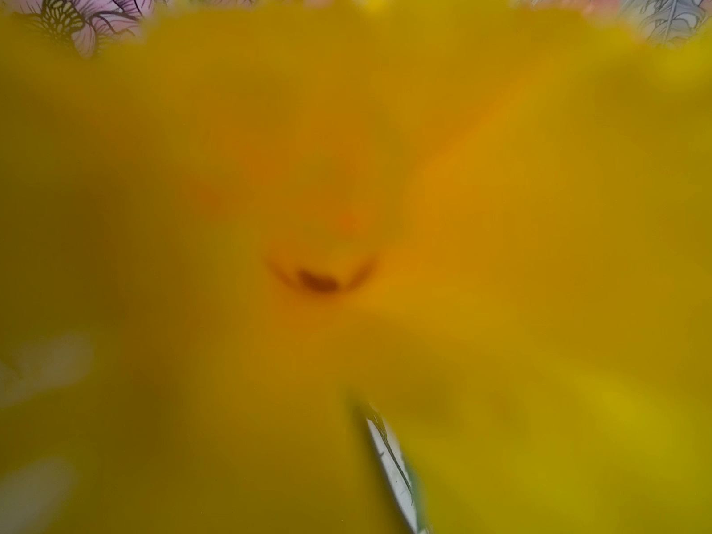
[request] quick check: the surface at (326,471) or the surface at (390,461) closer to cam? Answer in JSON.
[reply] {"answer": "surface at (326,471)"}
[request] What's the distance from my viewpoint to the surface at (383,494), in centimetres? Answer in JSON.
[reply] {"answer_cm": 6.4}
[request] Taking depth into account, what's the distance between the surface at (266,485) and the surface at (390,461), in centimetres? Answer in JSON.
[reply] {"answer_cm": 4.0}
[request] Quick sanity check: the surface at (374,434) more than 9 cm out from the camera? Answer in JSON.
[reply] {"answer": false}
